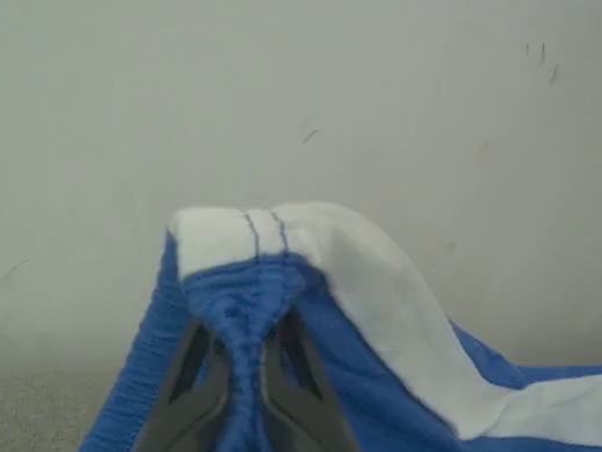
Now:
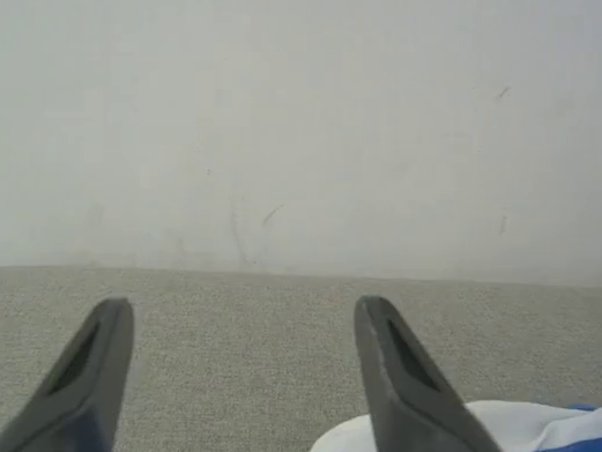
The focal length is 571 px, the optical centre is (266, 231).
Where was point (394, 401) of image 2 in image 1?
on the gripper
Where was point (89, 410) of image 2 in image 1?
on the gripper
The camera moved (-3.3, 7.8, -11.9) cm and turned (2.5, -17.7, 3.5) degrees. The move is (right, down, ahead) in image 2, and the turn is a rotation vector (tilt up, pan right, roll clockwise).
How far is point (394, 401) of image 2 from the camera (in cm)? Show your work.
Same point in image 1: it moves with the camera, so can't triangulate
Depth ≈ 8.0 cm
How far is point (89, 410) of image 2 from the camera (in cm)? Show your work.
Same point in image 1: it moves with the camera, so can't triangulate
Depth ≈ 7.8 cm
